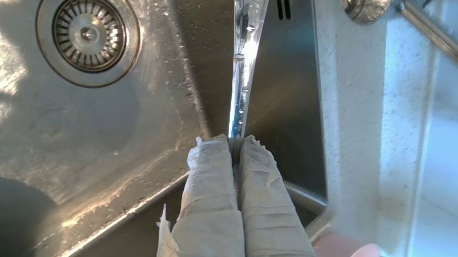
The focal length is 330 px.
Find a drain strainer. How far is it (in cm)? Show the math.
Pixel: (86, 18)
Edges: (37, 35), (139, 35)
Size in the image = 139 - 37 = 102 px
Physical size ≈ 11.5 cm
Depth = focal length · physical size / size in the image = 330 · 11.5 / 102 = 37.2 cm
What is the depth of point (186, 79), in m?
0.46
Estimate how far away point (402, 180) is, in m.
0.44
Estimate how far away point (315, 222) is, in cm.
39.2
